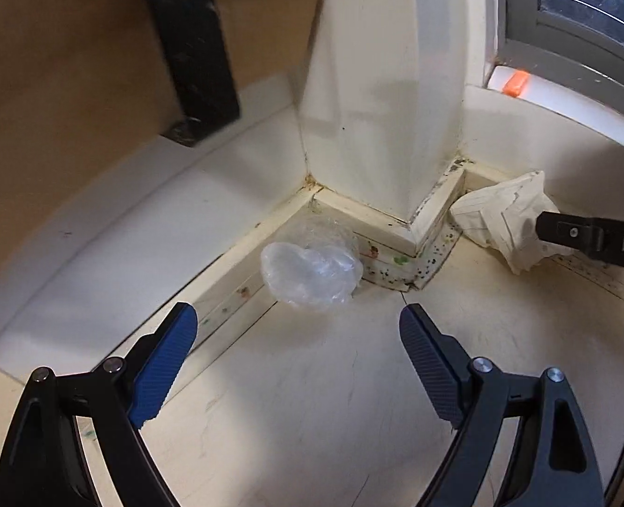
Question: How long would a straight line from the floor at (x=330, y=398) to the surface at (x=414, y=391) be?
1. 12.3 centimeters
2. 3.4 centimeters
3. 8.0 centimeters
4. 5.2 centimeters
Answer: 3. 8.0 centimeters

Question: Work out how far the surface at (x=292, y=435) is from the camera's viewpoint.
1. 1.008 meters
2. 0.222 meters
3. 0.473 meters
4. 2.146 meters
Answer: 2. 0.222 meters

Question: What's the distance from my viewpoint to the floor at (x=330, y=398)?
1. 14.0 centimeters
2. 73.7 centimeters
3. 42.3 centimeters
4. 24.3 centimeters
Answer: 4. 24.3 centimeters

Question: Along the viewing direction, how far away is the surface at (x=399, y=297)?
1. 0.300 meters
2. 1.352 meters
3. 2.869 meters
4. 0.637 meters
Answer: 1. 0.300 meters

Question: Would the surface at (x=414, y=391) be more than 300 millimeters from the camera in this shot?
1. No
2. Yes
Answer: 1. No

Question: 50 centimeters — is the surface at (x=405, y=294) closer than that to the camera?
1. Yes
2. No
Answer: 1. Yes

